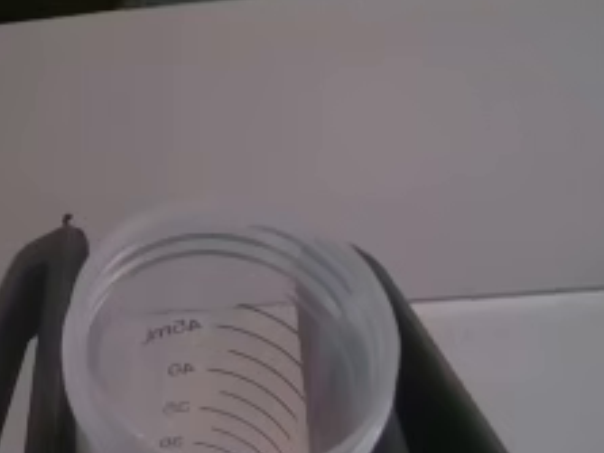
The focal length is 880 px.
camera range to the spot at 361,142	1.159 m
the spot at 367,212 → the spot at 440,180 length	0.099 m
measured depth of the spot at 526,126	1.189 m
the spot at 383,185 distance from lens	1.163 m
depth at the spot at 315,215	1.152 m
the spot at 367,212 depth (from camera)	1.160 m
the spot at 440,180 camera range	1.174 m
